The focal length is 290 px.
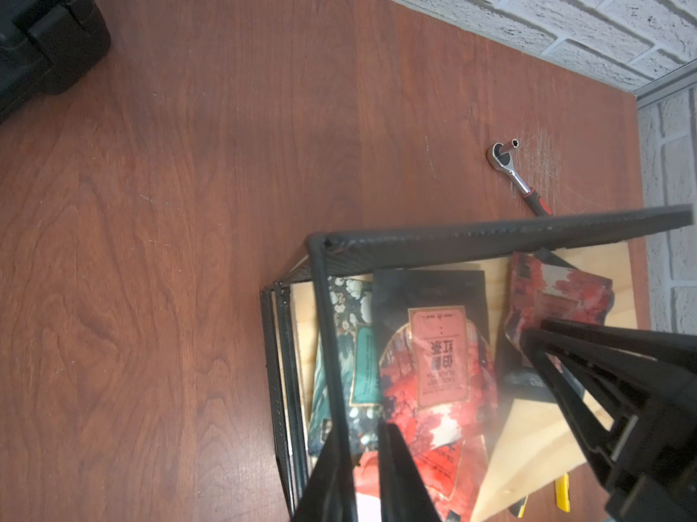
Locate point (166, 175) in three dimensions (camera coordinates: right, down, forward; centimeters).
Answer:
(-16.8, -7.4, 28.5)

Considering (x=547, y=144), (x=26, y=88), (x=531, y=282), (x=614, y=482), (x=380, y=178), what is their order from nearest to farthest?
(x=614, y=482) → (x=531, y=282) → (x=26, y=88) → (x=380, y=178) → (x=547, y=144)

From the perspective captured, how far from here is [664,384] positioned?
12.2 centimetres

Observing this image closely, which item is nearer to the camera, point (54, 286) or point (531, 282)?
point (531, 282)

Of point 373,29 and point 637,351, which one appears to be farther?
point 373,29

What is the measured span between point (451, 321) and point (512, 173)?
342 millimetres

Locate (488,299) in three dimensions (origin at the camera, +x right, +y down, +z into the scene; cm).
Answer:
(8.7, 2.2, 17.5)

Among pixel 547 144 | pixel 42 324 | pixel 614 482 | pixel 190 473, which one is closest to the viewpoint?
pixel 614 482

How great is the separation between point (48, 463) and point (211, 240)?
0.674 ft

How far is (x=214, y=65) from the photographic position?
305 mm

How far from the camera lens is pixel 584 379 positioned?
0.156 metres

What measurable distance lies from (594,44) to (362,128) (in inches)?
18.06

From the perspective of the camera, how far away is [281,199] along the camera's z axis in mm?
316

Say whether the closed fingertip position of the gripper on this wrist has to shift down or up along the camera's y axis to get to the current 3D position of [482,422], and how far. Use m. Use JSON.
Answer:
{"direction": "down", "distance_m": 0.039}

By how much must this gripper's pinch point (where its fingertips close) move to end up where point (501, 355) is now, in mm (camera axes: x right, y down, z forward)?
(88, 4, 80)

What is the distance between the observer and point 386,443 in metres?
0.080

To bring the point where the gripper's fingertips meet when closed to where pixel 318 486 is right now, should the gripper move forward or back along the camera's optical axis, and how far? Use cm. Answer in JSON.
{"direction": "back", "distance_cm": 2.8}

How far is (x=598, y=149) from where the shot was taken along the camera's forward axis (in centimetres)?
47.7

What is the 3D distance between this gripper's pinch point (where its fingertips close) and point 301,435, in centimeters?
6.9

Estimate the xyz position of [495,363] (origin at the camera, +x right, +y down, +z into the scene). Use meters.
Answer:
(0.091, 0.059, 0.173)

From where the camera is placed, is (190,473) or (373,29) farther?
(373,29)

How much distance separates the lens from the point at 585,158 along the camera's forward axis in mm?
467

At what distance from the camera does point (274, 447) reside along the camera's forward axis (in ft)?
0.977

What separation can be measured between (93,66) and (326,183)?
21.7 cm

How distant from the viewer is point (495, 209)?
0.406 m

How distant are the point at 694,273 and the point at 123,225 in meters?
0.898

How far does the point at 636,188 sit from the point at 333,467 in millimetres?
710
